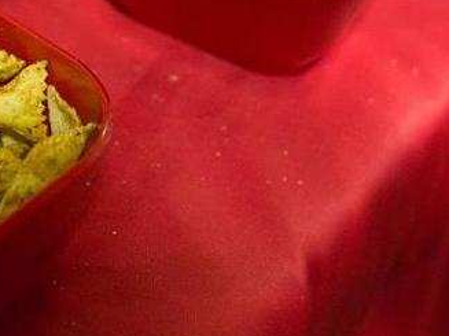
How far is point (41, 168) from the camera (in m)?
0.615
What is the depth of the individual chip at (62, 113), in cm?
65.9
